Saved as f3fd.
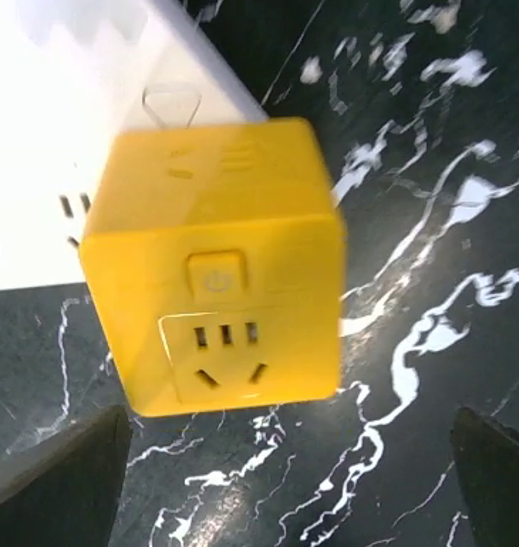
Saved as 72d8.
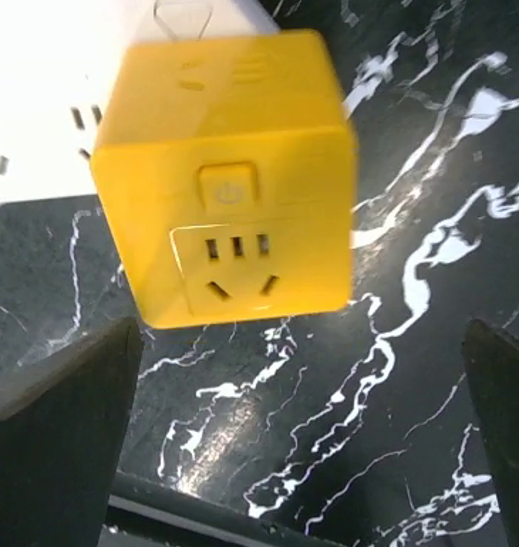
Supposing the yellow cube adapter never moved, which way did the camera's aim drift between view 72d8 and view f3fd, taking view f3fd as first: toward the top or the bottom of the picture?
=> The bottom
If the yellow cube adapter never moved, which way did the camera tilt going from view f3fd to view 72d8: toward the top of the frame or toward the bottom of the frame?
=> Toward the bottom of the frame
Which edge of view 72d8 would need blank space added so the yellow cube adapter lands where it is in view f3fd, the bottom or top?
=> Top
